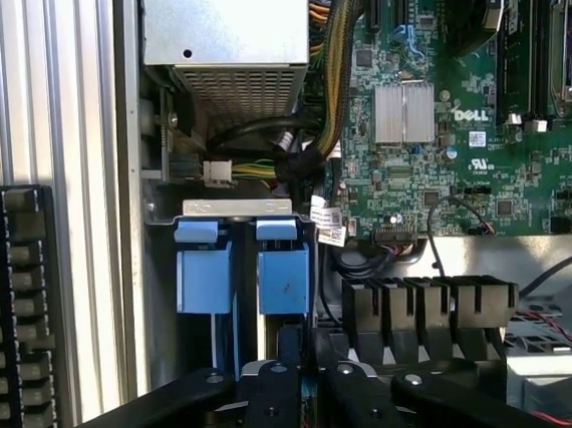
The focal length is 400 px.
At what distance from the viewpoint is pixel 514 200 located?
0.313 m

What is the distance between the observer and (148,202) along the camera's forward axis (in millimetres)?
158

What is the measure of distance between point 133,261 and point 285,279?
60mm

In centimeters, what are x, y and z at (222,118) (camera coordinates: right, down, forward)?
(-3.6, -5.4, 22.5)

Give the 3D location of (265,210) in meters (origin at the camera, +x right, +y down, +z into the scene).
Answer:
(-0.009, -0.001, 0.163)

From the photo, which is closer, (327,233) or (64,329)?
(327,233)

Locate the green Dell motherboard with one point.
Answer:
(455,124)

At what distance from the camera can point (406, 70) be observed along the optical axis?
11.89 inches

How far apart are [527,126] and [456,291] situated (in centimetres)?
14.6

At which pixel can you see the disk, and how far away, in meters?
[281,281], 0.163 meters

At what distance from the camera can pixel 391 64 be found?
0.988 ft

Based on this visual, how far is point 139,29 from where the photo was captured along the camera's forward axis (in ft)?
0.486

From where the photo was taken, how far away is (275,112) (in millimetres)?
223

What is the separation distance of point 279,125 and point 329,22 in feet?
0.210

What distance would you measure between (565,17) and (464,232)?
17.9 centimetres

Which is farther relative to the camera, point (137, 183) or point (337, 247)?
point (337, 247)

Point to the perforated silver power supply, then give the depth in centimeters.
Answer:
(223, 34), 14.9 centimeters

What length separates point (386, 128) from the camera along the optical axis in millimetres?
295

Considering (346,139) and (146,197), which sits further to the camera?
(346,139)

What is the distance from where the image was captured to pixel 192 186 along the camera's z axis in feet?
0.673
